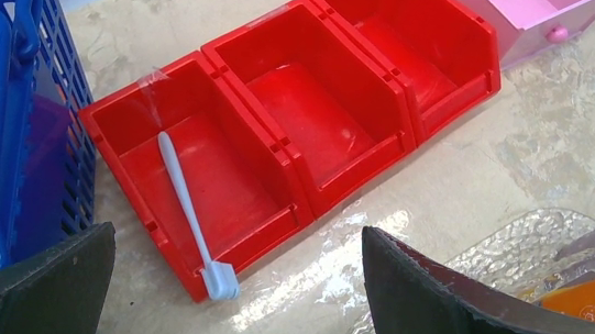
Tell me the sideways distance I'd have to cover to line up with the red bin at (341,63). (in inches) Right by 3.5 inches.
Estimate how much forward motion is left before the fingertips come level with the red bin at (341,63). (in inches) 10.4 inches.
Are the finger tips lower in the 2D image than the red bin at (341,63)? Yes.
